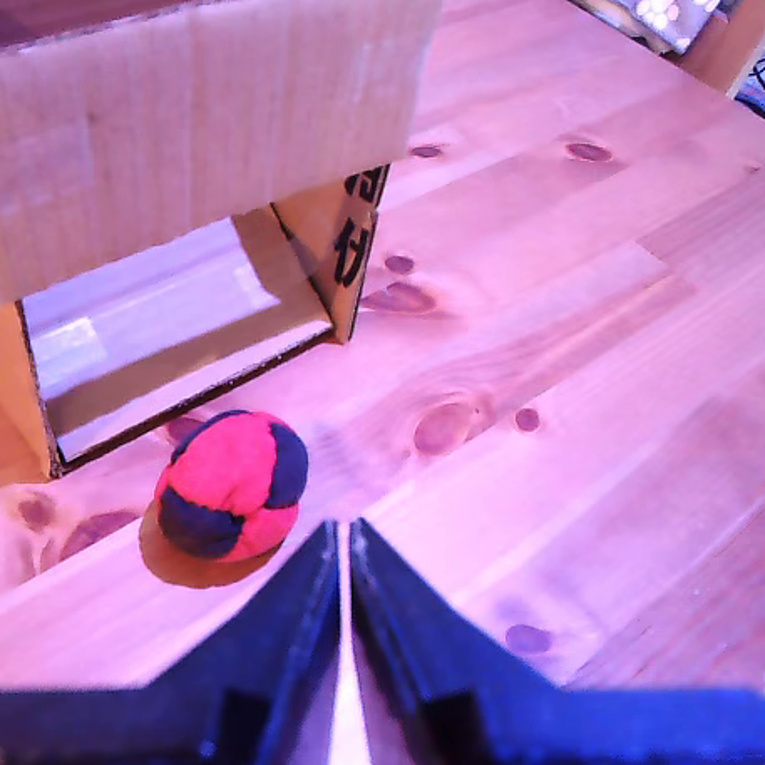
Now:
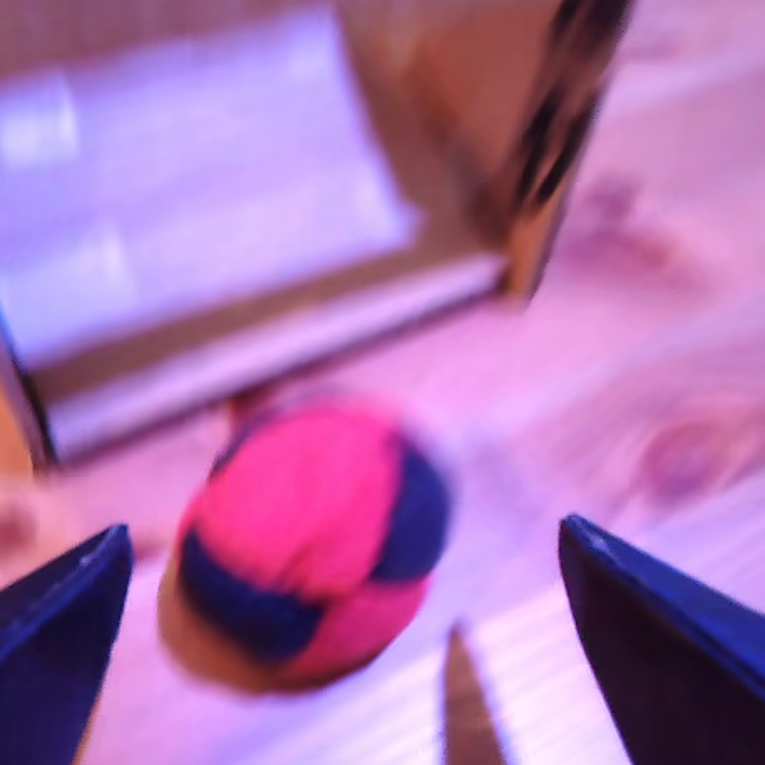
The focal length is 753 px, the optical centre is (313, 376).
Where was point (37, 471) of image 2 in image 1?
[45, 472]
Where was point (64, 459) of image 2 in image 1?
[62, 463]
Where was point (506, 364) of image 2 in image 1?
[336, 379]
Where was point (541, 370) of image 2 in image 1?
[357, 382]
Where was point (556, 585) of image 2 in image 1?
[369, 507]
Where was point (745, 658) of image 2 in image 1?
on the gripper
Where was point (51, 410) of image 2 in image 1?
[49, 433]
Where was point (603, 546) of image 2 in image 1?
on the gripper
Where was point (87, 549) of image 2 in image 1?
on the gripper
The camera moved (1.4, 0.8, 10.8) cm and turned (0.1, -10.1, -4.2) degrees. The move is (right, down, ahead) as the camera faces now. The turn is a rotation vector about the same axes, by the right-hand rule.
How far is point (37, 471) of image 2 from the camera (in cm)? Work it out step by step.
Match in image 1: (45, 472)
Lens distortion: small
Without the rotation = (45, 472) rotated by (-0.1, 10.1, 4.2) degrees = (181, 455)
Shift in x = 181 − 37 = 144 px
Pixels from centre = 181 − 313 = -132 px
Depth = (focal length × move right − pixels from centre × move ahead) / shift = (753 × 1.4 − (-132) × 10.8) / 144 = (1054.2 − (-1425.6)) / 144 = 2479.8 / 144 = 17.2 cm
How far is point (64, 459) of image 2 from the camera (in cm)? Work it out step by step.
Match in image 1: (62, 463)
Lens distortion: small
Without the rotation = (62, 463) rotated by (-0.1, 10.1, 4.2) degrees = (197, 448)
Shift in x = 197 − 64 = 133 px
Pixels from centre = 197 − 313 = -116 px
Depth = (focal length × move right − pixels from centre × move ahead) / shift = (753 × 1.4 − (-116) × 10.8) / 133 = (1054.2 − (-1252.8)) / 133 = 2307 / 133 = 17.3 cm
